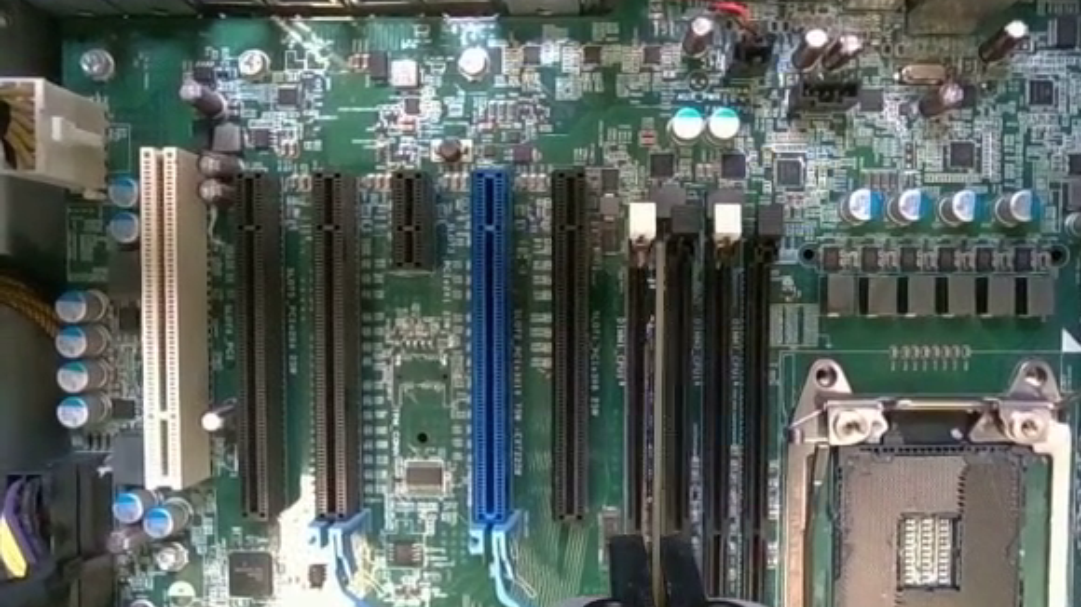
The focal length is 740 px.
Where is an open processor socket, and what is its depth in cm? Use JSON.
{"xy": [927, 542], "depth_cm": 19.6}
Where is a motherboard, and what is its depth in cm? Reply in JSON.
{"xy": [431, 440], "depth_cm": 19.7}
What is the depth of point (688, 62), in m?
0.19
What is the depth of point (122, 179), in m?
0.19
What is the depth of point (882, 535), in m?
0.20
